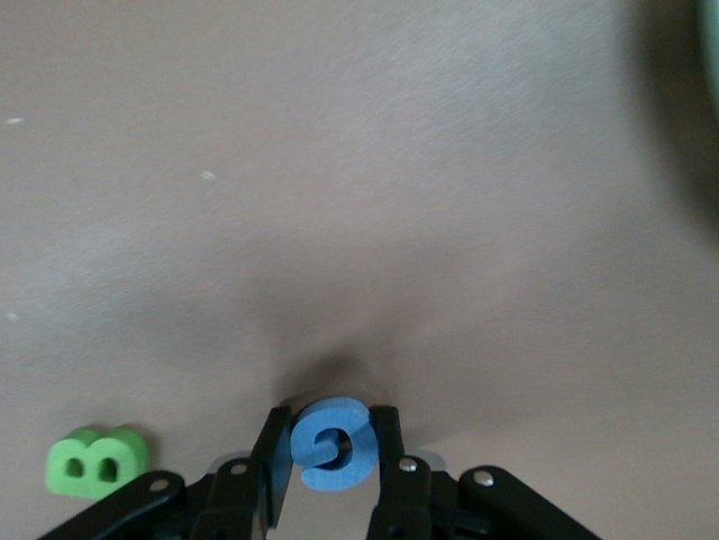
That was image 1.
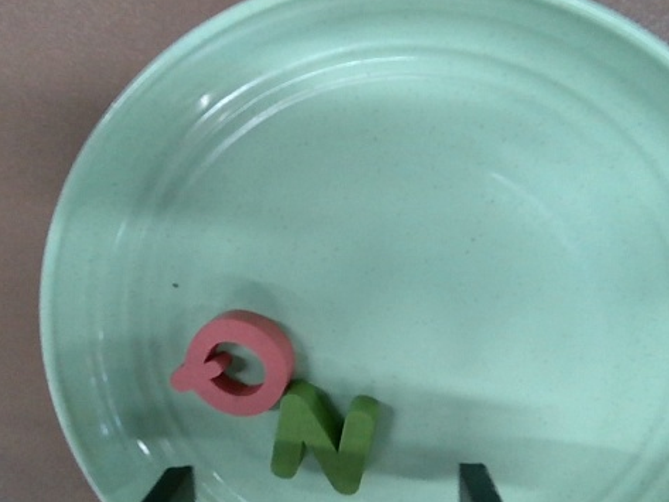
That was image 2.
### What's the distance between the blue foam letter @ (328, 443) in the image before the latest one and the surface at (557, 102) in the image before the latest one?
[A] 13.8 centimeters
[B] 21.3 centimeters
[A]

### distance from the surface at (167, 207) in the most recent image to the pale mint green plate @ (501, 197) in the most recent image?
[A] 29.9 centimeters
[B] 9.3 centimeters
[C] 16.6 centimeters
[B]

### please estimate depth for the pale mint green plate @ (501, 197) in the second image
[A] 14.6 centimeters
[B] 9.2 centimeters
[A]

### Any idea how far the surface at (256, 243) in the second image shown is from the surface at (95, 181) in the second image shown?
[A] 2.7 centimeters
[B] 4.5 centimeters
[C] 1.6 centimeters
[B]

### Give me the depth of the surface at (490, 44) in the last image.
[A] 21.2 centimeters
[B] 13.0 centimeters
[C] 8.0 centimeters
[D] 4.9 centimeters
[B]

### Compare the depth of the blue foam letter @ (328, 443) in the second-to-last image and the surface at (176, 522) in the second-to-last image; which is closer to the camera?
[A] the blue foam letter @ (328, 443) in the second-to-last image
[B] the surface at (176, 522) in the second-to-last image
[B]

